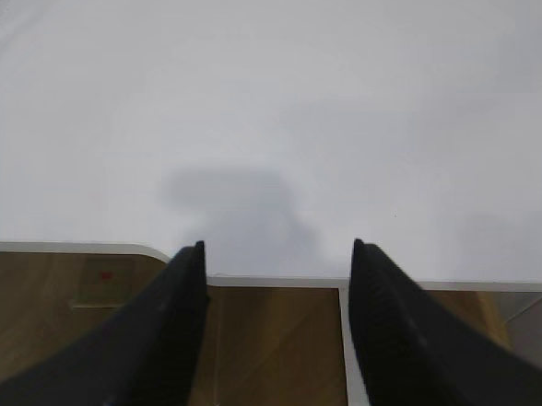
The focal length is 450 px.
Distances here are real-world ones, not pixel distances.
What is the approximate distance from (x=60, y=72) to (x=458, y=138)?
37.2cm

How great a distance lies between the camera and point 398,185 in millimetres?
375

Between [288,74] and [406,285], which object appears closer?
[406,285]

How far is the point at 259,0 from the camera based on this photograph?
1.641 ft

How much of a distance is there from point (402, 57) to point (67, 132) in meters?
0.330

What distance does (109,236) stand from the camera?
337mm

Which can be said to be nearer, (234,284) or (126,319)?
(126,319)

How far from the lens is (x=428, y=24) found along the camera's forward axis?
19.42 inches

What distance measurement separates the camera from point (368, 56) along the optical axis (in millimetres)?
460

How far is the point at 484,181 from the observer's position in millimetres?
382

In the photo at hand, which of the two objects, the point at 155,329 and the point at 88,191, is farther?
the point at 88,191

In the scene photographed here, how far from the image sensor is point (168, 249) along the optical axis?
0.335 meters

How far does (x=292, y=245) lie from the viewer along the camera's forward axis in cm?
34.2

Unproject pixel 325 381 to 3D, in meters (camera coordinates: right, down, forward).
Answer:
(0.123, 0.399, 1.038)

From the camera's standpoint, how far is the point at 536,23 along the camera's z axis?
50.6 cm

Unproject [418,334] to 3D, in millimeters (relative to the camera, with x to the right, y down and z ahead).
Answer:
(25, 22, 78)

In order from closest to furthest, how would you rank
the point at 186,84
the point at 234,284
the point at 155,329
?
the point at 155,329
the point at 234,284
the point at 186,84

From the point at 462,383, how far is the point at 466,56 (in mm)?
477

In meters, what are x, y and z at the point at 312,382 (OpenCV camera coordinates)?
(0.092, 0.400, 1.036)

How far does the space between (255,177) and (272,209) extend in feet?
0.109

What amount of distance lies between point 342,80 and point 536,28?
0.251m

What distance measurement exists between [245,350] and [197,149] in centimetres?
77.8

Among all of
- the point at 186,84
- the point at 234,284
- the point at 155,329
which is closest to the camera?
the point at 155,329
